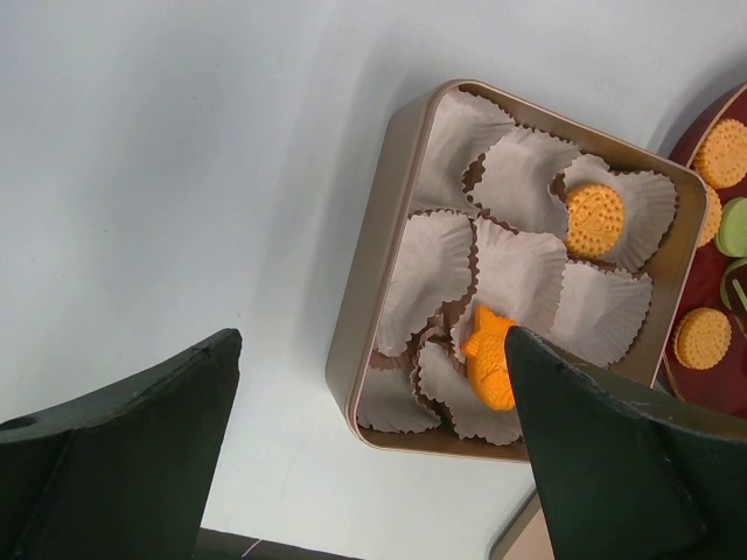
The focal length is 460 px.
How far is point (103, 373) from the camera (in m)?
0.230
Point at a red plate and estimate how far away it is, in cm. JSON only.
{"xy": [719, 387], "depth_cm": 36.7}
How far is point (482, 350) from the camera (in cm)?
27.1
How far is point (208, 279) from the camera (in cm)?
23.8
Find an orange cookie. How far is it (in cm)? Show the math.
Pixel: (595, 204)
Edge pixels: (594, 257), (596, 184)
Apparent size = √((596 − 594)² + (257 − 184)²) = 73 px
True size ≈ 4.7 cm
Depth = focal length × true size / apparent size = 460 × 4.7 / 73 = 29.6 cm
